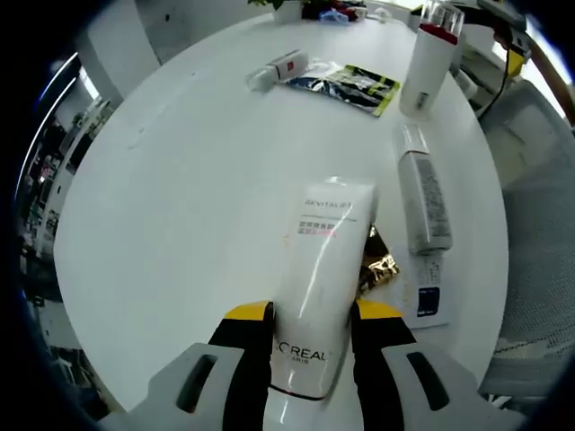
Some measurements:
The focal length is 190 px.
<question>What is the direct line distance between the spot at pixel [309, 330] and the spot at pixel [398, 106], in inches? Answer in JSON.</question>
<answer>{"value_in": 10}</answer>
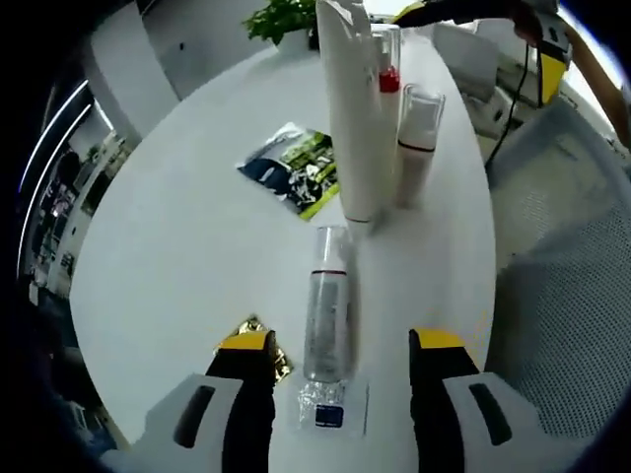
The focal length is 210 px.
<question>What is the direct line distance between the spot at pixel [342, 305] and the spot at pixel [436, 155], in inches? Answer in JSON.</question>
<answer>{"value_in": 9}</answer>
